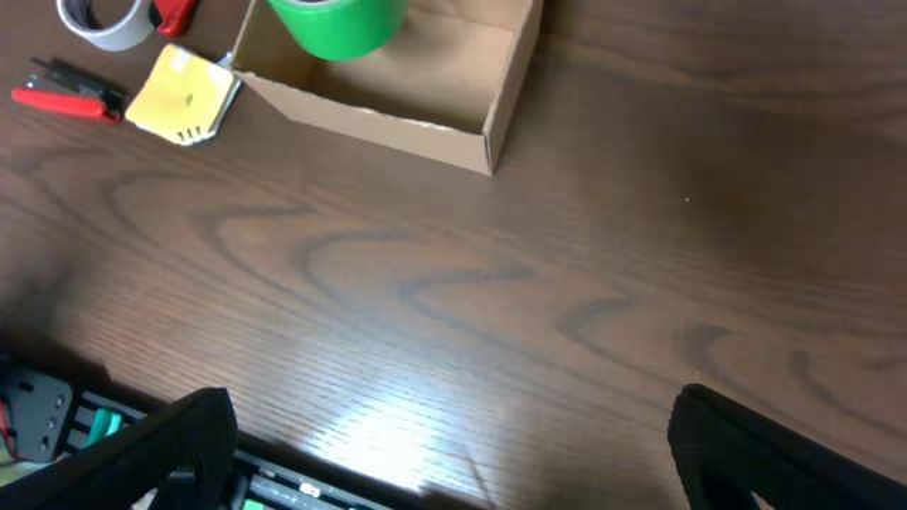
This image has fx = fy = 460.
Prompt: Please find the distance between the box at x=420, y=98 and the gripper's fingertips. Answer in mm. Number only.
Response: 352

Prompt: So is the green-edged tape roll left of the fingers, or right of them?
Response: left

Prompt: how far up or down should you move the gripper, in its own frame, to line up on the green-edged tape roll in mm? Number only. Count down as positive.
Response: -79

